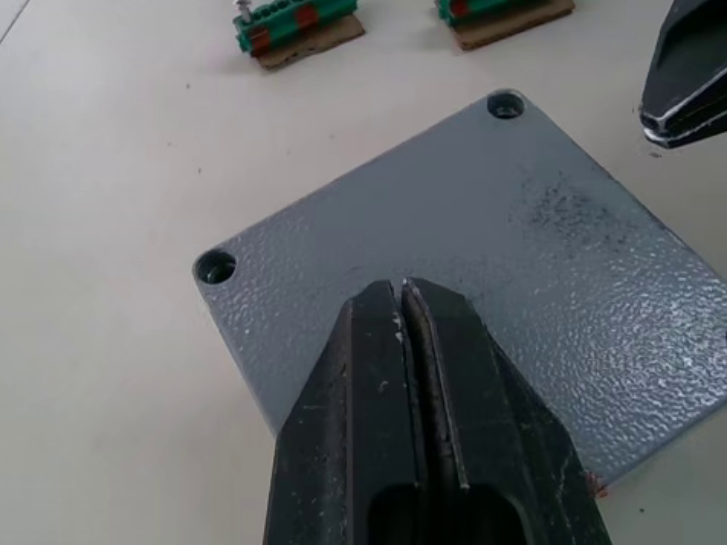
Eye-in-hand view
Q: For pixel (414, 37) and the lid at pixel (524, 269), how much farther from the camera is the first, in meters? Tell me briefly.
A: Pixel (414, 37) is more remote from the camera than the lid at pixel (524, 269) by 0.098 m.
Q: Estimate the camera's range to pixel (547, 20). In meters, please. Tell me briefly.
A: Pixel (547, 20) appears at a camera distance of 0.203 m.
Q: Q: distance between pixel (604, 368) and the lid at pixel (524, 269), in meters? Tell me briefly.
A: The direct distance between pixel (604, 368) and the lid at pixel (524, 269) works out to 0.022 m.
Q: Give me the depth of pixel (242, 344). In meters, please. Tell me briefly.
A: Along the camera's viewing axis, pixel (242, 344) is 0.111 m out.
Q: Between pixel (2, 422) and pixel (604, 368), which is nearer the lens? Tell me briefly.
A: In the comparison between pixel (604, 368) and pixel (2, 422), the closer to the camera is pixel (604, 368).
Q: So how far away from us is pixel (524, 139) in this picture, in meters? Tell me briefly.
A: Pixel (524, 139) is at a depth of 0.125 m.
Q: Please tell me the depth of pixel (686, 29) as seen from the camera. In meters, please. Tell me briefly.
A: In this image, the depth of pixel (686, 29) is roughly 0.105 m.
